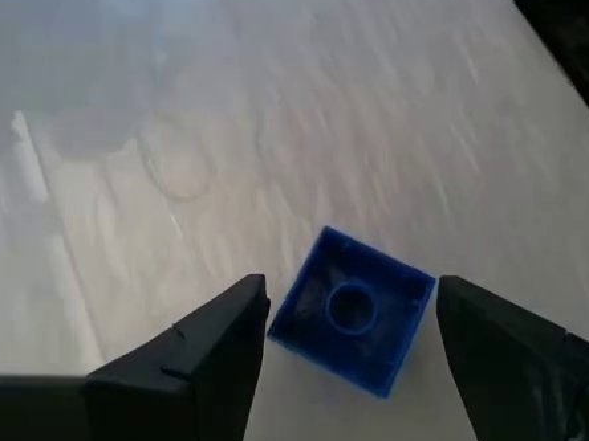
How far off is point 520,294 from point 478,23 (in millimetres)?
104

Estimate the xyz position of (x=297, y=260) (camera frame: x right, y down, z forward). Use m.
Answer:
(0.001, 0.013, 0.136)

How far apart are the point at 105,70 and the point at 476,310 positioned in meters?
0.146

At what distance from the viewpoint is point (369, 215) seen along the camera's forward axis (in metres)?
0.140

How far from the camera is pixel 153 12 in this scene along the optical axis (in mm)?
164

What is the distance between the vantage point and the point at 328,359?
0.349 ft

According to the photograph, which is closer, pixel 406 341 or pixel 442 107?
pixel 406 341

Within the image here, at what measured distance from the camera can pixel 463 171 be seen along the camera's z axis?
0.145 metres

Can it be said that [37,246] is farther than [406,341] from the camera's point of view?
Yes

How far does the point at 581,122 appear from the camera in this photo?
0.498 feet

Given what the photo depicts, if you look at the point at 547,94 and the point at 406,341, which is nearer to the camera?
the point at 406,341

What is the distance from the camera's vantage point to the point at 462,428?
0.122 m

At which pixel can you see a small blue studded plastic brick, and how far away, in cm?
(353,310), 11.2 cm

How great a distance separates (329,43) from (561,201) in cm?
9.9

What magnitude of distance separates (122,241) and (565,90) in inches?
6.50

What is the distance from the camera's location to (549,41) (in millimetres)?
159

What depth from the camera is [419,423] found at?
122mm

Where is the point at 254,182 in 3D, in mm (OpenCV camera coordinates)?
(-13, -13, 143)
